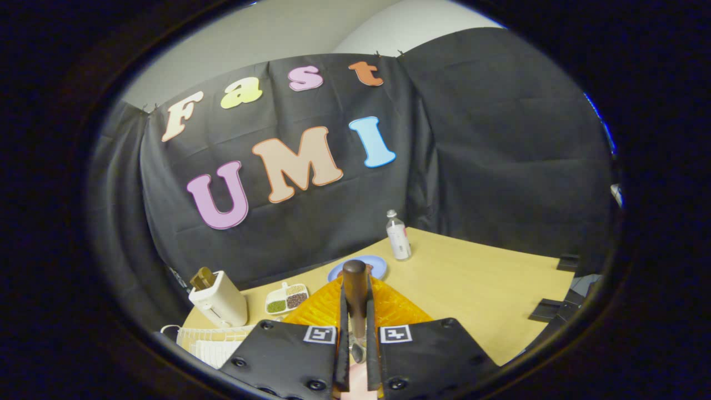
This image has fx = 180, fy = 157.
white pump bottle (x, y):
No white pump bottle visible.
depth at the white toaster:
322 millimeters.
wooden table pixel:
(477, 294)
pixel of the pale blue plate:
(379, 267)
